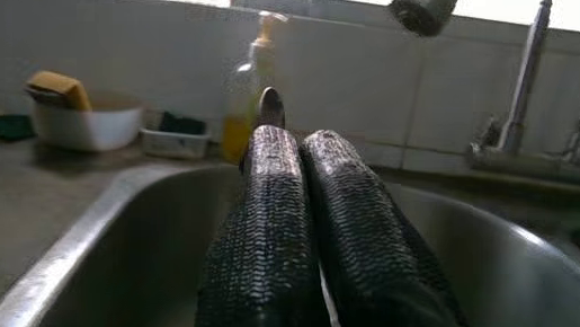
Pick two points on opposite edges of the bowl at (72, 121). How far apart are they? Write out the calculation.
Actual size ≈ 12.2 cm
Edge pixels: (33, 121), (142, 121)
Size in pixels = 142 - 33 = 109 px
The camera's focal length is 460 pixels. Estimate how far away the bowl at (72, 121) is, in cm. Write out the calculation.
Depth = focal length * actual size / size in pixels = 460 * 12.2 / 109 = 51.5 cm
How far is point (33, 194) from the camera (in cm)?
40.9
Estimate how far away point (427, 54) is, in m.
0.598
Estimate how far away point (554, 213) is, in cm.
54.6
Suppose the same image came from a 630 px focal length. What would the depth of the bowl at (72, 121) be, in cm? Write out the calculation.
Depth = focal length * actual size / size in pixels = 630 * 12.2 / 109 = 70.5 cm
